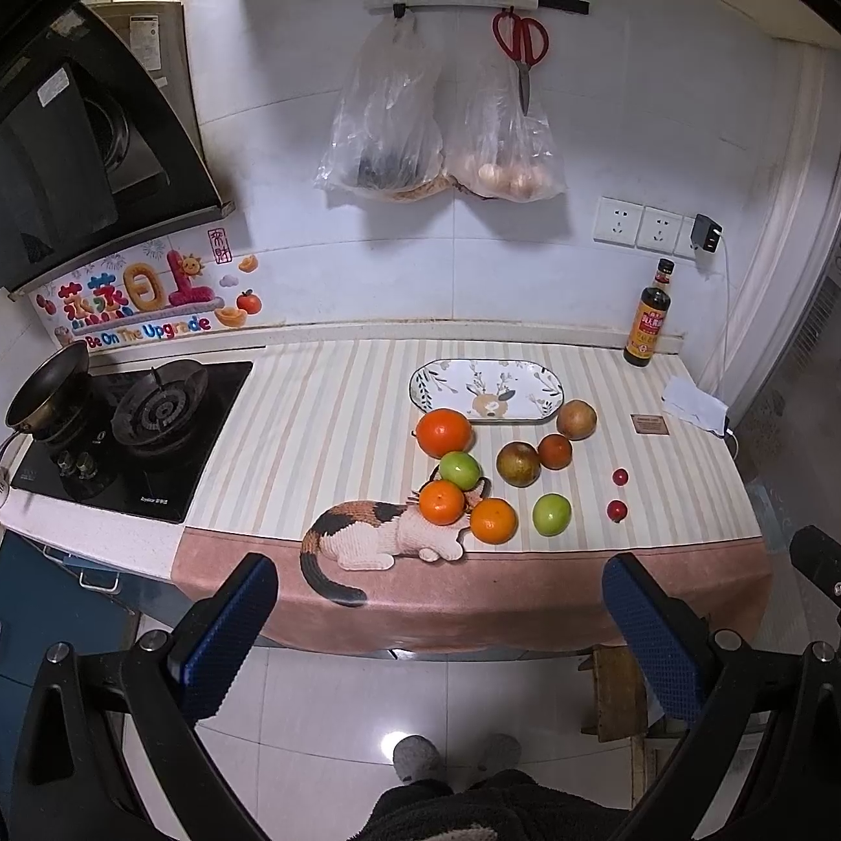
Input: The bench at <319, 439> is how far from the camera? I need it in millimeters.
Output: ~656 millimeters
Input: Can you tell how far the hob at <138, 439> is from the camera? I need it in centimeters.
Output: ~62.3 centimeters
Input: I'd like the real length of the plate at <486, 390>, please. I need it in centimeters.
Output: ~28.2 centimeters
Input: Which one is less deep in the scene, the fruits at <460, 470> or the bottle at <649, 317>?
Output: the fruits
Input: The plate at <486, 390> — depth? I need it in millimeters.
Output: ~717 millimeters
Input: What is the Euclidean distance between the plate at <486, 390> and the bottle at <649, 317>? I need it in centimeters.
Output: ~36.7 centimeters
